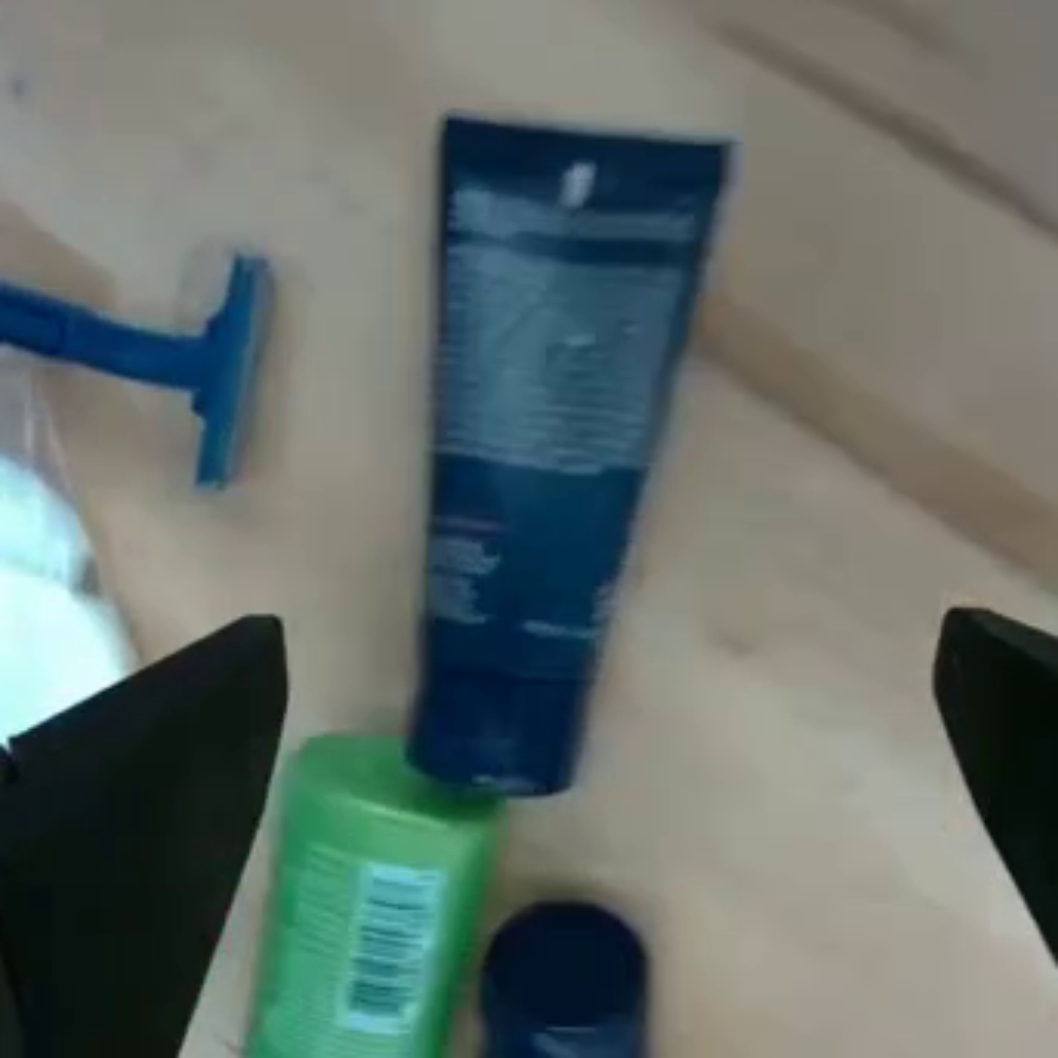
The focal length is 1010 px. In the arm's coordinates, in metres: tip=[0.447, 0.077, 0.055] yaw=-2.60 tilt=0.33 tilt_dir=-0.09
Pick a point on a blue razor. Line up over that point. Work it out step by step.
Blue razor: at (208, 365)
Spot straight below the gripper: (703, 553)
Gap right in the picture ≈ -0.081 m
Gap up in the picture ≈ 0.030 m
Picture right, in the arm's axes = (cos(yaw), sin(yaw)) = (cos(-2.60), sin(-2.60)) = (-0.857, -0.516)
Picture up, in the arm's axes = (-sin(yaw), cos(yaw)) = (0.516, -0.857)
Move = gap right × picture right + gap up × picture up = -0.081 × (-0.857, -0.516) + 0.030 × (0.516, -0.857) = (0.085, 0.016) m
Target = tip + move = (0.447, 0.077) + (0.085, 0.016) = (0.532, 0.093) m
Distance to move = √(0.085² + 0.016²) = 0.086 m
Lined up before the move (within 0.02 m)? 0.086 ≥ 0.02, so no
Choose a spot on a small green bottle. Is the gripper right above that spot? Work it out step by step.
Small green bottle: at (384, 837)
Spot straight below the gripper: (703, 553)
Gap right in the picture ≈ -0.045 m
Gap up in the picture ≈ -0.043 m
Picture right, in the arm's axes = (cos(yaw), sin(yaw)) = (cos(-2.60), sin(-2.60)) = (-0.857, -0.516)
Picture up, in the arm's axes = (-sin(yaw), cos(yaw)) = (0.516, -0.857)
Move = gap right × picture right + gap up × picture up = -0.045 × (-0.857, -0.516) + (-0.043) × (0.516, -0.857) = (0.016, 0.060) m
Target = tip + move = (0.447, 0.077) + (0.016, 0.060) = (0.463, 0.137) m
Distance to move = √(0.016² + 0.060²) = 0.062 m
Lined up (within 0.02 m)? 0.062 ≥ 0.02, so no
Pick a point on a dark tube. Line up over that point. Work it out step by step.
Dark tube: at (578, 208)
Spot straight below the gripper: (703, 553)
Gap right in the picture ≈ -0.019 m
Gap up in the picture ≈ 0.055 m
Picture right, in the arm's axes = (cos(yaw), sin(yaw)) = (cos(-2.60), sin(-2.60)) = (-0.857, -0.516)
Picture up, in the arm's axes = (-sin(yaw), cos(yaw)) = (0.516, -0.857)
Move = gap right × picture right + gap up × picture up = -0.019 × (-0.857, -0.516) + 0.055 × (0.516, -0.857) = (0.045, -0.037) m
Target = tip + move = (0.447, 0.077) + (0.045, -0.037) = (0.492, 0.040) m
Distance to move = √(0.045² + (-0.037)²) = 0.058 m
Lined up before the move (within 0.02 m)? 0.058 ≥ 0.02, so no
